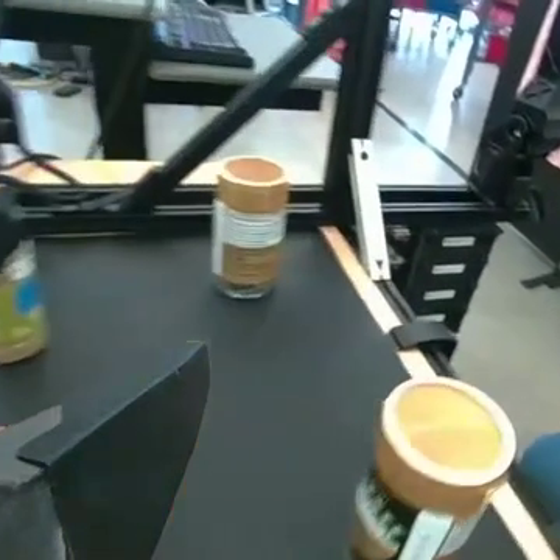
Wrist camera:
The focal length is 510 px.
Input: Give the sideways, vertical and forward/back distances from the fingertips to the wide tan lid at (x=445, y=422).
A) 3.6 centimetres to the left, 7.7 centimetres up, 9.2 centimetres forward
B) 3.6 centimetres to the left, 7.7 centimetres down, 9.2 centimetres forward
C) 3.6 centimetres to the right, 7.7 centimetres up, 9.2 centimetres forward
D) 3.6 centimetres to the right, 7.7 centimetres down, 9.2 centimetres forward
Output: D)
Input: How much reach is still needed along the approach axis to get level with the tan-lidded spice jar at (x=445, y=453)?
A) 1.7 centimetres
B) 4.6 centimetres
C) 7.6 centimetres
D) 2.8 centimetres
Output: C)
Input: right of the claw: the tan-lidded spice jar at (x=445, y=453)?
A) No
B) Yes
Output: B)
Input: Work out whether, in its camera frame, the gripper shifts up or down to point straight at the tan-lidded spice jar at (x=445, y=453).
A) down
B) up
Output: A)
